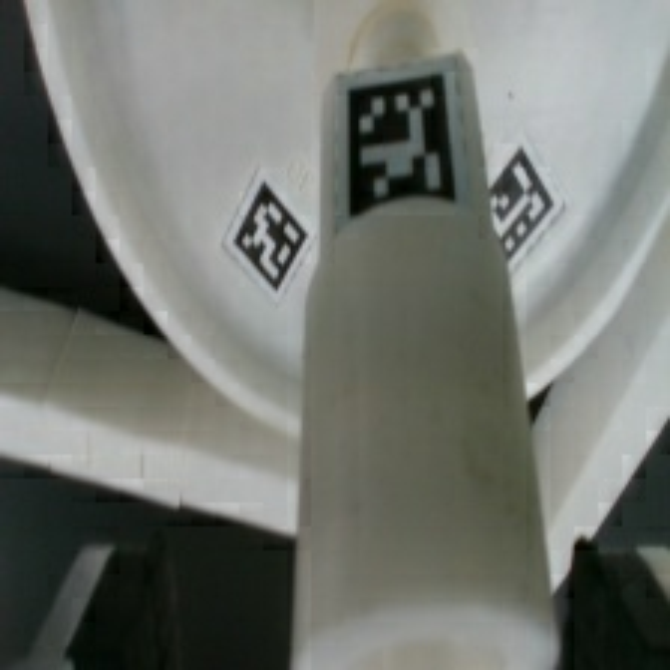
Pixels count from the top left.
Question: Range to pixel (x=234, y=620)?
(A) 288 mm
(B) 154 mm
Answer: (A)

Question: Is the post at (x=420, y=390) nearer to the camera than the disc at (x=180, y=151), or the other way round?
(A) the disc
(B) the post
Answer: (B)

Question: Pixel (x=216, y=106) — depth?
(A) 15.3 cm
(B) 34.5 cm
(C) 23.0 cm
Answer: (A)

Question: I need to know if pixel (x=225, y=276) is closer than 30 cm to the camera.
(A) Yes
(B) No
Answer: (A)

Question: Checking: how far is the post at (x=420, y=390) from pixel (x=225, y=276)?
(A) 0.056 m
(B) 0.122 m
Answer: (B)

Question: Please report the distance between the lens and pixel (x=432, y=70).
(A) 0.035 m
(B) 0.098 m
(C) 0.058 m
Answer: (B)

